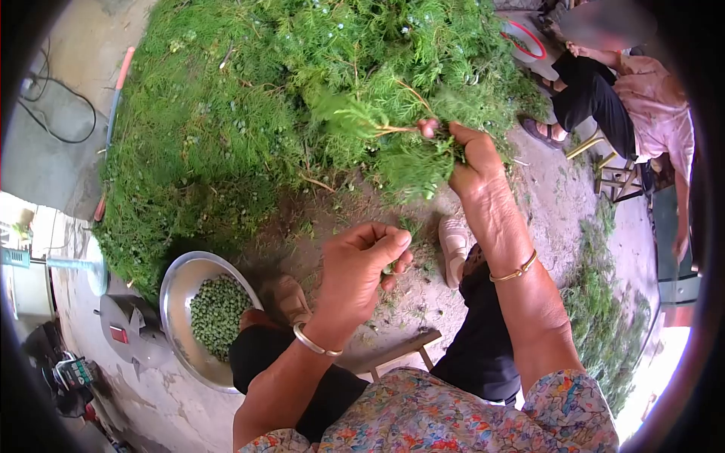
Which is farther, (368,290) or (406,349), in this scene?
(406,349)

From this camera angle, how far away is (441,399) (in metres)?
0.238

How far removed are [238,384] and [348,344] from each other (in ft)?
1.548

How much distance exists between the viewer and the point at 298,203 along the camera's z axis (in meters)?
0.758

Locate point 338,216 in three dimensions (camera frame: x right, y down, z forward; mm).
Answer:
(-44, -3, 734)

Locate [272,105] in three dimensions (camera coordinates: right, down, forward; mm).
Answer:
(-228, -316, 578)

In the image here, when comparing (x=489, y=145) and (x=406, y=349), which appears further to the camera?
(x=406, y=349)

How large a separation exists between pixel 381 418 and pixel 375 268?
0.713 ft

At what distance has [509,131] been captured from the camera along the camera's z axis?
0.754m

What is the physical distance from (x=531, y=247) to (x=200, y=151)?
30.30 inches

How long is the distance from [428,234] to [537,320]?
51.9 cm

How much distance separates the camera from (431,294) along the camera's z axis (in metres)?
0.670

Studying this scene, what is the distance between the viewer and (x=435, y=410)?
21.2cm

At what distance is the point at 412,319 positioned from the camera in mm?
660

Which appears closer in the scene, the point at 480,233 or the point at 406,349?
the point at 480,233

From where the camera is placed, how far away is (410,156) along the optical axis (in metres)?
0.221

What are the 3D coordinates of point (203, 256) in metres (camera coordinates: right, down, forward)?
(-0.438, 0.114, 0.574)

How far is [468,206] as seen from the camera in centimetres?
22.3

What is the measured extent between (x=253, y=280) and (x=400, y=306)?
0.494m

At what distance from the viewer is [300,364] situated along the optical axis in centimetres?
20.4

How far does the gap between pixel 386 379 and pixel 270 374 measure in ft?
0.716
